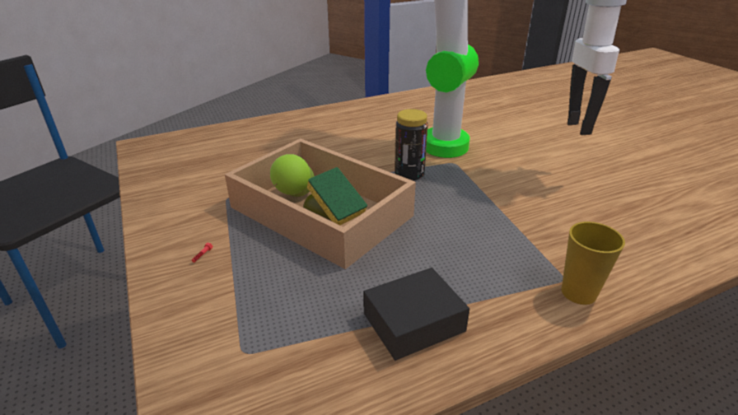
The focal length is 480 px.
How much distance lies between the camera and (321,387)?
2.008 ft

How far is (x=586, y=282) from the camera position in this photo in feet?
2.299

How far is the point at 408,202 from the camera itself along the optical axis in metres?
0.893

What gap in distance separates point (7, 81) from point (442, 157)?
151.8 cm

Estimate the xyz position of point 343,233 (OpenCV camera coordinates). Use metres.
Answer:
(-0.039, 0.041, 0.760)

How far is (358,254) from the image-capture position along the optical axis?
0.818 metres

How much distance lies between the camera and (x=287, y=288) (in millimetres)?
763

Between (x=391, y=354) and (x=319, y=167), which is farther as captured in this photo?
(x=319, y=167)

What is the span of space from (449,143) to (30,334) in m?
1.637

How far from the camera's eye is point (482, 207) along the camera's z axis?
37.48 inches

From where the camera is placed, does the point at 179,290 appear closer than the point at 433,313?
No

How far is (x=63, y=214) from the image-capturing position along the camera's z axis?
1547 mm

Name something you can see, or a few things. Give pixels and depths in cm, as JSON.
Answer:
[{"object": "sponge", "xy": [337, 196], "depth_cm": 83.6}, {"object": "box", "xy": [415, 312], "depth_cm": 65.4}, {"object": "jar", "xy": [410, 143], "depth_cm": 98.5}, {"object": "cup", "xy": [588, 262], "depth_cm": 67.9}]

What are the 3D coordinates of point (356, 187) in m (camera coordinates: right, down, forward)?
(-0.026, -0.041, 0.983)

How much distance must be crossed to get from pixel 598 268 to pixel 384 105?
0.860 metres

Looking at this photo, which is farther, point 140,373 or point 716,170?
point 716,170

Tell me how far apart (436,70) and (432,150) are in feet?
0.604

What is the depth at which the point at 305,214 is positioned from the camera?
80.4 centimetres
